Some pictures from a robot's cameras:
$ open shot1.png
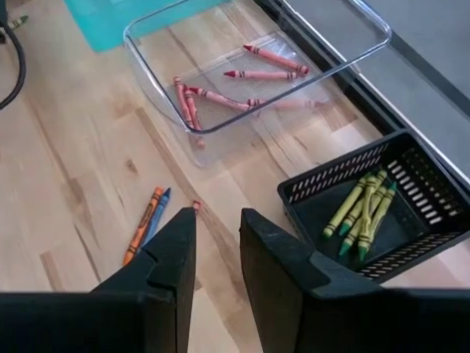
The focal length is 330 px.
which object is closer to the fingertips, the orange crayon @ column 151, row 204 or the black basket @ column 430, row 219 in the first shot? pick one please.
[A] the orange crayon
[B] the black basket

[A]

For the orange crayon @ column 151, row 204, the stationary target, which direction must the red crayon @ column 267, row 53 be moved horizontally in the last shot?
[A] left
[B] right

[A]

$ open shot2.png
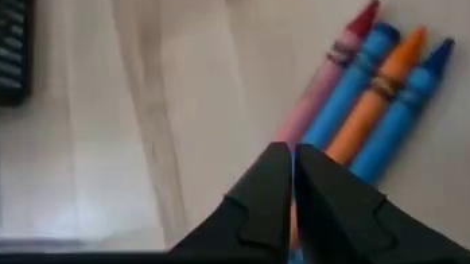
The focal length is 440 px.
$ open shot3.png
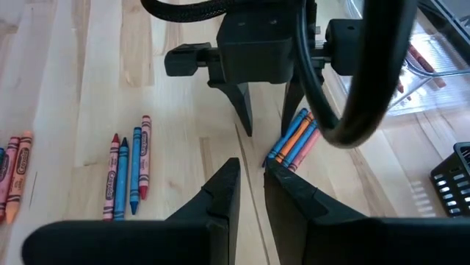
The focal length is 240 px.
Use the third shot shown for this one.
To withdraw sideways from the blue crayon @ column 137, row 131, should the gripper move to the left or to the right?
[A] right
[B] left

[A]

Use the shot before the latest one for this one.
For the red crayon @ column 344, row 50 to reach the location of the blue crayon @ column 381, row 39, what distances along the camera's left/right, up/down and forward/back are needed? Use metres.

0.010m to the right, 0.003m up and 0.005m back

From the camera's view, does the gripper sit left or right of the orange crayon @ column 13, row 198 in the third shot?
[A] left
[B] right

[B]

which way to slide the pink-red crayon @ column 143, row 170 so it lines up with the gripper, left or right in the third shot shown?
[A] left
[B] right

[B]

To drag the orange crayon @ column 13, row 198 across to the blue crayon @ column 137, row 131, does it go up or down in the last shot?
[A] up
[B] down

[A]

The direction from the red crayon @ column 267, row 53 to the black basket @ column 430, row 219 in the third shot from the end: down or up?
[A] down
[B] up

[A]

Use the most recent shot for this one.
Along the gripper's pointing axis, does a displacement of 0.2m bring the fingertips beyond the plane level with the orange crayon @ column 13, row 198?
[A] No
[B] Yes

[B]

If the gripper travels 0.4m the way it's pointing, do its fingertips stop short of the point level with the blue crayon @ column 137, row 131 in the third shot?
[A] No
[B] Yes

[A]

